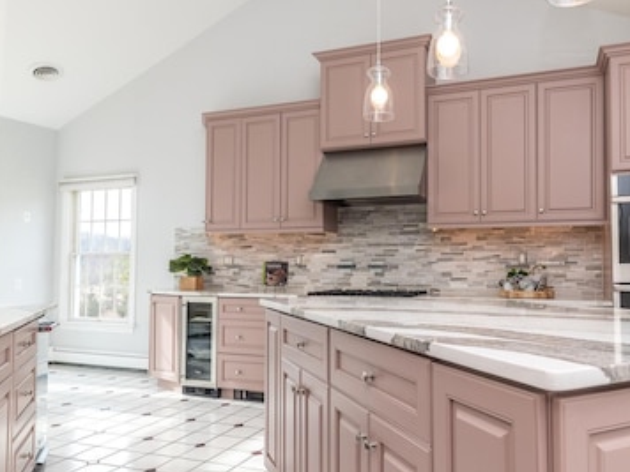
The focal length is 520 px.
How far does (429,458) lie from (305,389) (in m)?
0.83

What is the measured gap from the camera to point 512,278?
3.78 metres

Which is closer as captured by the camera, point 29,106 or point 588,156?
point 588,156

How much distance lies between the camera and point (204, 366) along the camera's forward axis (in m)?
4.51

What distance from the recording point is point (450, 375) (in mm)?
1061

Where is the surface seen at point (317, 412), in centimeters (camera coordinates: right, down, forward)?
(2, 61, 177)

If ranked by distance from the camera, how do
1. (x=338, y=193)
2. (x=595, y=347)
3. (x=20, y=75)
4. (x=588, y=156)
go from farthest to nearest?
(x=20, y=75) > (x=338, y=193) > (x=588, y=156) > (x=595, y=347)

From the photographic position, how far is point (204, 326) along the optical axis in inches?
180

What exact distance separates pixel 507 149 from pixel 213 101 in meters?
3.03

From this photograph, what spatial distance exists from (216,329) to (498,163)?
104 inches

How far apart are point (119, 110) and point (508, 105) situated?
13.5ft

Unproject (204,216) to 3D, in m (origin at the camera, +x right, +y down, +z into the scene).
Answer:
(-1.04, -0.18, 5.21)

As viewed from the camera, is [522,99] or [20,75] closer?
[522,99]

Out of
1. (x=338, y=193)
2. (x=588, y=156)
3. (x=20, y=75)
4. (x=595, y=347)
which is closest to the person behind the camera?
(x=595, y=347)

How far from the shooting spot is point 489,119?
366cm

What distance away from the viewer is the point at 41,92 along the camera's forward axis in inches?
218

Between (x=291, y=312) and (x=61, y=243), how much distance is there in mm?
4870

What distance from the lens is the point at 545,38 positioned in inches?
154

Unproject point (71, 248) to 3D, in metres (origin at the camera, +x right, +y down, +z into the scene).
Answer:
(-2.63, 0.14, 6.07)

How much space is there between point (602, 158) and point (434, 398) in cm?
287

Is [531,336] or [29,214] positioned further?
[29,214]

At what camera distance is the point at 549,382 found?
786 mm

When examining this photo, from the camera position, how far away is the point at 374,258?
14.6 feet
